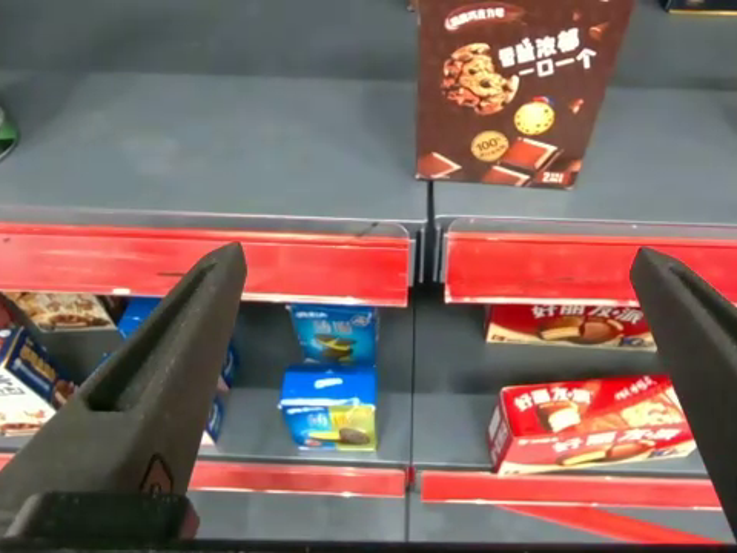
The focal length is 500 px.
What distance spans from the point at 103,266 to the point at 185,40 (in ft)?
0.68

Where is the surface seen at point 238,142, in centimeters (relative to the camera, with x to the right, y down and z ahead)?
(-8.1, -8.5, 32.5)

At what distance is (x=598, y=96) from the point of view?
239mm

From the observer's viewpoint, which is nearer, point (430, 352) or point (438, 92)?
point (438, 92)

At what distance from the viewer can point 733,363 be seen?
0.08 m

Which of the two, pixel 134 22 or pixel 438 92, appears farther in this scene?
pixel 134 22

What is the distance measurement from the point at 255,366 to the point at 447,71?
483mm

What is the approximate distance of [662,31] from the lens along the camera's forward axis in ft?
1.30

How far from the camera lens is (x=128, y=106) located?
34.9 centimetres

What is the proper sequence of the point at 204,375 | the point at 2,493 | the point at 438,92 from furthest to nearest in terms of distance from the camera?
the point at 438,92 → the point at 204,375 → the point at 2,493

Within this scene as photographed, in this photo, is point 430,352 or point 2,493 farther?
point 430,352

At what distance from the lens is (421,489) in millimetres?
591

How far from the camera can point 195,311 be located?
0.10 metres

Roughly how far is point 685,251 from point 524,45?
138 mm

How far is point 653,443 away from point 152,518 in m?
0.58

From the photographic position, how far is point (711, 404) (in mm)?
88

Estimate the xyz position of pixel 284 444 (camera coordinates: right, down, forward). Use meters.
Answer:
(-0.094, 0.191, 0.581)

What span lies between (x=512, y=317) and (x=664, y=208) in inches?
14.64

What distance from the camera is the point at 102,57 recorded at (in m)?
0.39

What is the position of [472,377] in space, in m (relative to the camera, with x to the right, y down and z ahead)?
(0.133, 0.128, 0.633)

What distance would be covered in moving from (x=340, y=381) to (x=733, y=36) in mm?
457

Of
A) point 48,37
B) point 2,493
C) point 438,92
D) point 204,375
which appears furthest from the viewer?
point 48,37

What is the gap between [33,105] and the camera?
1.151ft
